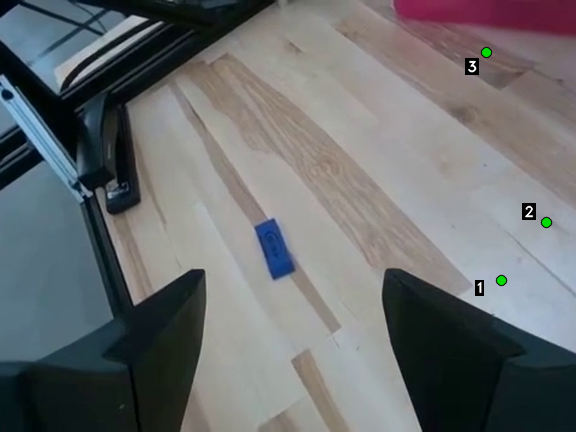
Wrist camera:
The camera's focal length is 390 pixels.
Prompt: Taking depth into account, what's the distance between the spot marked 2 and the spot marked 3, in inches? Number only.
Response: 6.8

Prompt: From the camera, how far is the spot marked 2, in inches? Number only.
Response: 11.1

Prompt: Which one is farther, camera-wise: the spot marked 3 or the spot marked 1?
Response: spot marked 3

